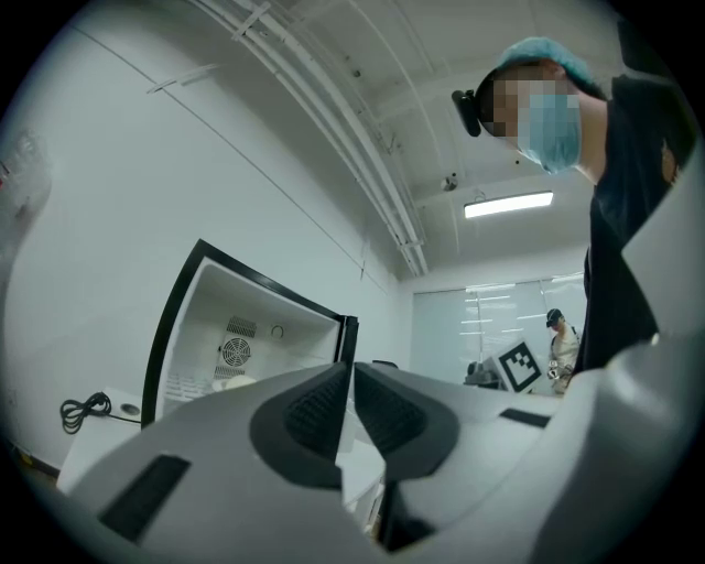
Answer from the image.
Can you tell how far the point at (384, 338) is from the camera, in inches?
around 92.9 inches
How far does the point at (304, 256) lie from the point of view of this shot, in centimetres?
around 129.8 centimetres
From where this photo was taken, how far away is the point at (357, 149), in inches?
around 51.7 inches
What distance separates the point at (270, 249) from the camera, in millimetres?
around 1047 millimetres
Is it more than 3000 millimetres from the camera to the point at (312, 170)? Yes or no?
no
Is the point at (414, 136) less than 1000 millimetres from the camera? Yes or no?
no
